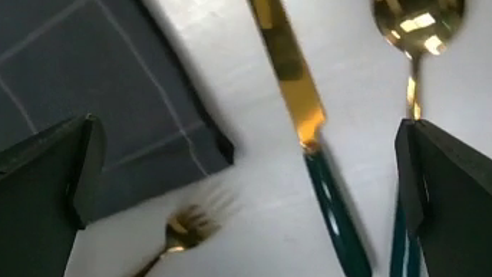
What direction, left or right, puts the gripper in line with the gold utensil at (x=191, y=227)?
Left

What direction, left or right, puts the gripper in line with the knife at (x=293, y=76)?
Right

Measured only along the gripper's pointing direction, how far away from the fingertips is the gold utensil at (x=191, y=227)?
~54 millimeters

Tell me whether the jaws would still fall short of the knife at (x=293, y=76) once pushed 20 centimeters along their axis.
Nope

